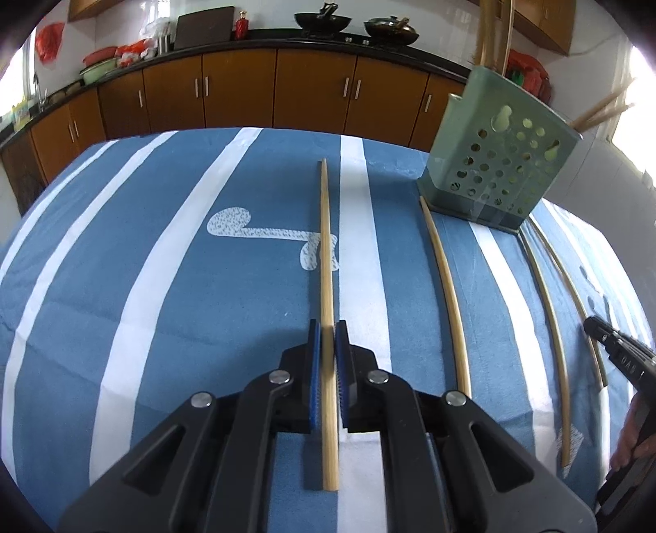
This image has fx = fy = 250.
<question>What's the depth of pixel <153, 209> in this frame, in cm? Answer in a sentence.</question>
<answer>The camera is separated from pixel <153, 209> by 17.1 centimeters.</answer>
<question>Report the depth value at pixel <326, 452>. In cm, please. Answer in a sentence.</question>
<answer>From the lens, pixel <326, 452> is about 8.9 centimeters away.</answer>
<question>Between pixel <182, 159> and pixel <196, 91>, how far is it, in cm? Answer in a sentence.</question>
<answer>The distance from pixel <196, 91> to pixel <182, 159> is 115.4 centimeters.</answer>
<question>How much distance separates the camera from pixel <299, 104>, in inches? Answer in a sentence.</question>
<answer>In camera coordinates, pixel <299, 104> has a depth of 41.5 inches.</answer>
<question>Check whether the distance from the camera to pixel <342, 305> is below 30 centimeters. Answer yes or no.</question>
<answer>Yes</answer>
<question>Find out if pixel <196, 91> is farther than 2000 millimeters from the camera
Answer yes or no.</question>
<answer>No</answer>
